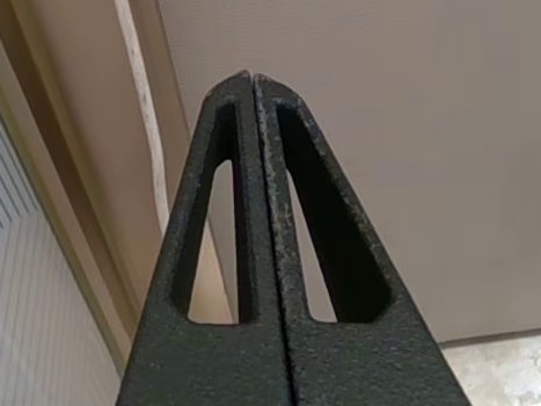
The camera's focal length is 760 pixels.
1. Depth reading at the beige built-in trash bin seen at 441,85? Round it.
Its depth is about 54cm.
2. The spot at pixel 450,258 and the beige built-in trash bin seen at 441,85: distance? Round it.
Somewhere around 21cm.
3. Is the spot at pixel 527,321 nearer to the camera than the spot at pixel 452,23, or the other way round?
It looks like the spot at pixel 452,23 is nearer.
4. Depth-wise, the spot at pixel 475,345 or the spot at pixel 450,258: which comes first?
The spot at pixel 450,258, by the look of it.
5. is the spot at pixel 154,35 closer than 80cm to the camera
Yes
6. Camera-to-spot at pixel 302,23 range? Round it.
The spot at pixel 302,23 sits about 48cm away.
